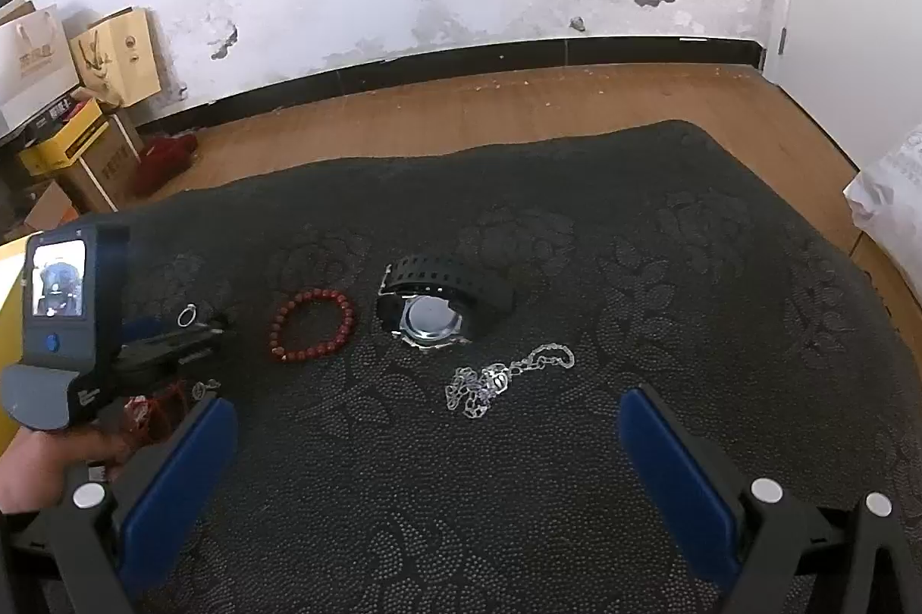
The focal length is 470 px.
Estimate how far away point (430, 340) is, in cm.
29.1
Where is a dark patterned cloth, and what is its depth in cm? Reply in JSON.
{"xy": [399, 574], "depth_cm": 20.7}
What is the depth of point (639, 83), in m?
1.34
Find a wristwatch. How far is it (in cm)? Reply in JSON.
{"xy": [475, 296], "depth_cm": 26.0}
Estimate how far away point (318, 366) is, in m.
0.31
